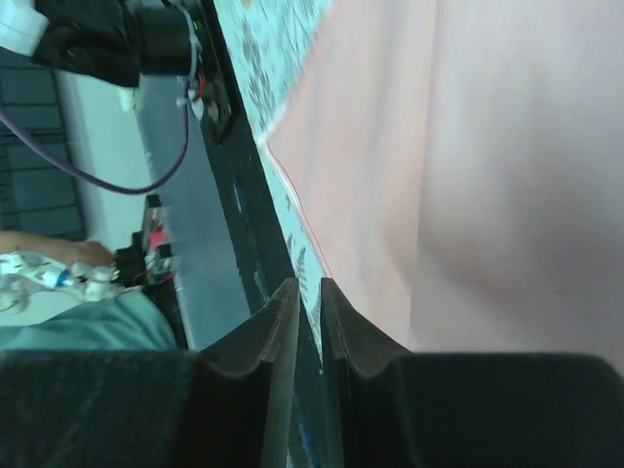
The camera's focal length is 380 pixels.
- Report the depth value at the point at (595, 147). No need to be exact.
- 0.11 metres
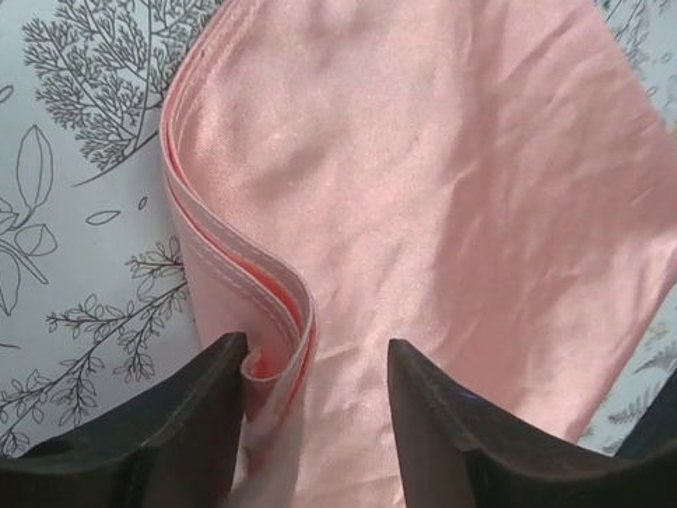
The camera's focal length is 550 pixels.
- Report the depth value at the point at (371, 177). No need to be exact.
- 0.18 metres
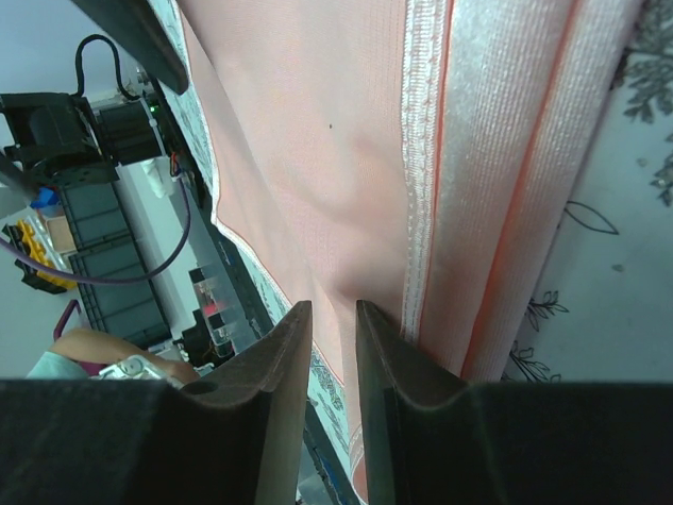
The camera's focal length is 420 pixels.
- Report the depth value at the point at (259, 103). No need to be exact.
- 0.16 metres
